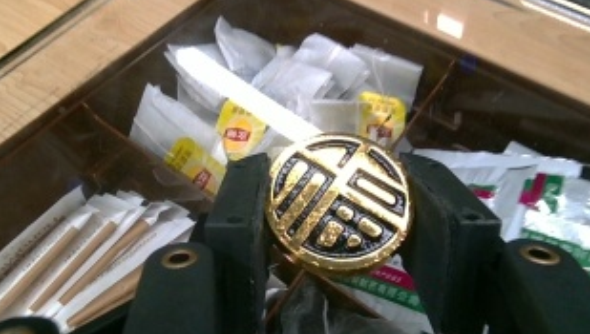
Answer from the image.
* **dist the surface at (484, 25) to the surface at (14, 254):** 316 mm
* **round gold-and-black knob position in the image:** (338, 205)
